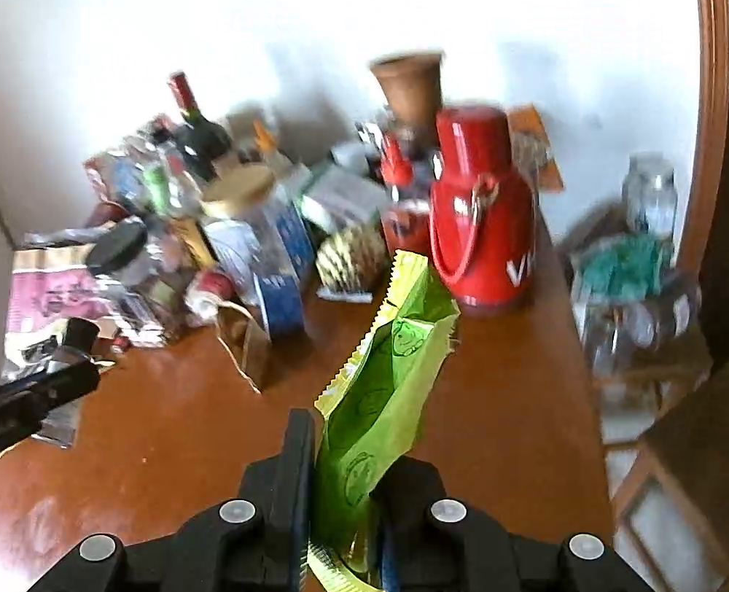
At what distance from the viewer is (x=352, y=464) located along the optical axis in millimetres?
86

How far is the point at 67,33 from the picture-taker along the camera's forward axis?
2.007ft

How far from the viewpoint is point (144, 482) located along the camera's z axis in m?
0.403

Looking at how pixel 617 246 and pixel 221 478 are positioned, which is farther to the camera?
pixel 617 246

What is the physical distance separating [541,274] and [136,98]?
76.5 centimetres

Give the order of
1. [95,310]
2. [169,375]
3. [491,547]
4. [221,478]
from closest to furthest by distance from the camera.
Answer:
[491,547], [221,478], [169,375], [95,310]

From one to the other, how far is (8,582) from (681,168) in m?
1.261

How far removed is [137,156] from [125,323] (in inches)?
15.60

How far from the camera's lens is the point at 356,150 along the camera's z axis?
0.677 metres

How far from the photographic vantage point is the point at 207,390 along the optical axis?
485mm

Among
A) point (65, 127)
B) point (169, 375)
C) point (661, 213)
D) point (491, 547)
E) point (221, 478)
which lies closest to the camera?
point (491, 547)

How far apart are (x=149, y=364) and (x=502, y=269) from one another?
0.457 m

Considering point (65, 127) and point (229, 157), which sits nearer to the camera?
point (229, 157)

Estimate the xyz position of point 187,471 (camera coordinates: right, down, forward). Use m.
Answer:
(-0.179, 0.178, 0.405)

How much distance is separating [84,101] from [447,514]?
97.0 cm

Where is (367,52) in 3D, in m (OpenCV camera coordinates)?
(0.011, -0.399, 0.655)

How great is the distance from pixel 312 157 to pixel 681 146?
0.721 meters

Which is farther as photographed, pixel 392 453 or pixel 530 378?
pixel 530 378

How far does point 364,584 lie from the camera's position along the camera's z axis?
0.272 ft

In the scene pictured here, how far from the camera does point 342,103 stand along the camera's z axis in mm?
719

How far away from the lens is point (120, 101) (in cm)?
72.3

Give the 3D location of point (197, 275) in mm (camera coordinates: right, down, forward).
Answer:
(-229, -30, 584)

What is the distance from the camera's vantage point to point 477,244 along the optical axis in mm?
427
